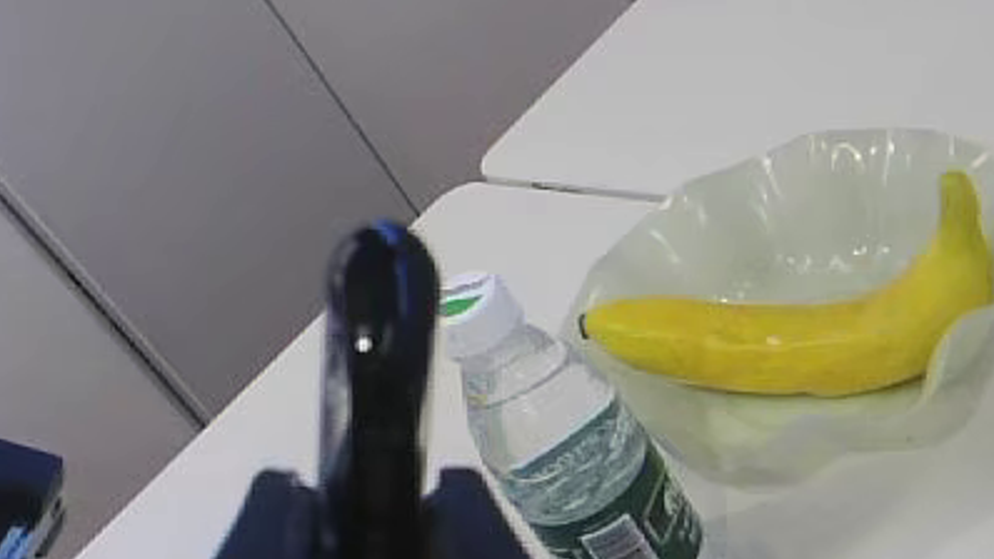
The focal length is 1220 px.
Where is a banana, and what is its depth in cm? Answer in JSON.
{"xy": [857, 345], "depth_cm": 53.2}
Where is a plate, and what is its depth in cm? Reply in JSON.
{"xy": [812, 220], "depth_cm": 63.0}
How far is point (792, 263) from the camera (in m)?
0.633
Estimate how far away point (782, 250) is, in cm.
63.8
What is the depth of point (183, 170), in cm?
143.9
